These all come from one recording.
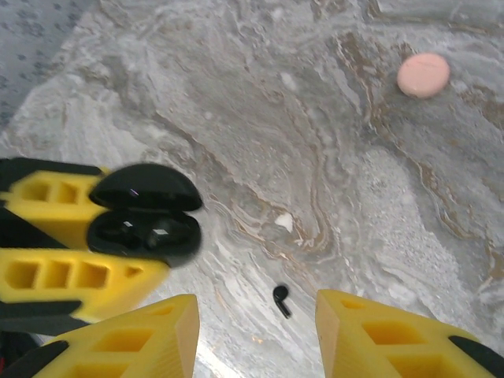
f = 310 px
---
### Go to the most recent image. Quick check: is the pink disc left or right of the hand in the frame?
right

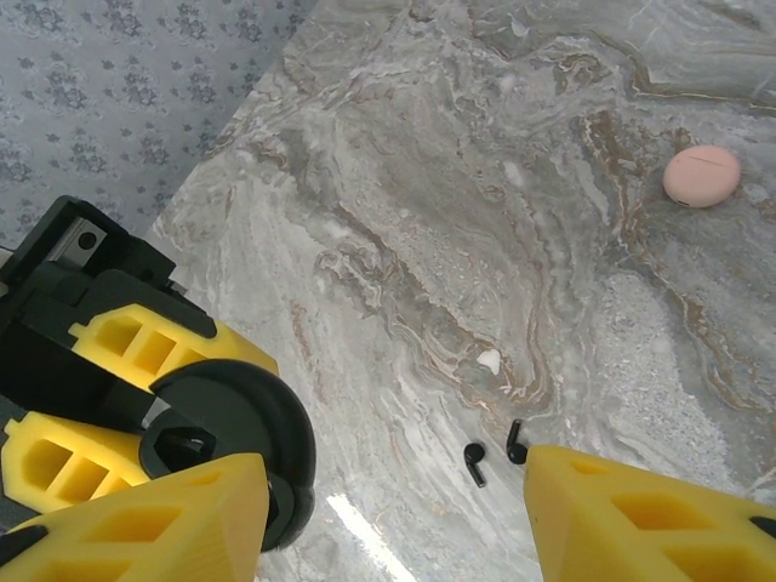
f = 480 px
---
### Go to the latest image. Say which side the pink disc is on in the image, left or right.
right

